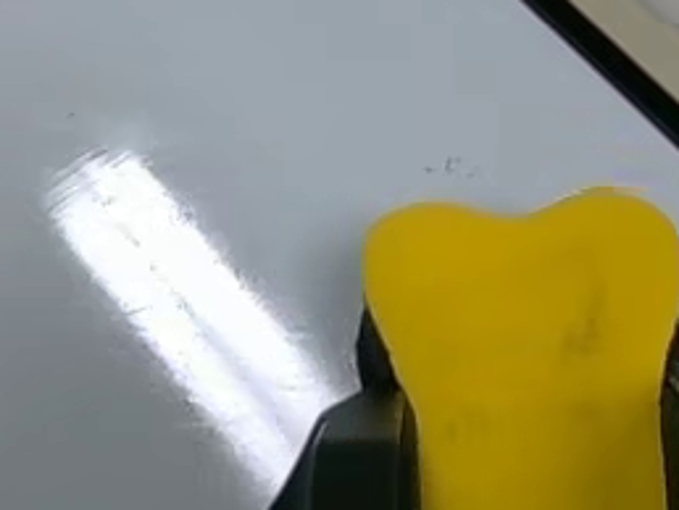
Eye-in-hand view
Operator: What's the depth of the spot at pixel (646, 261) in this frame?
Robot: ~105 millimeters
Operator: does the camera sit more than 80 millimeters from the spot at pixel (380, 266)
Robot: Yes
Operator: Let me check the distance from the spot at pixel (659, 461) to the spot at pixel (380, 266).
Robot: ~34 millimeters
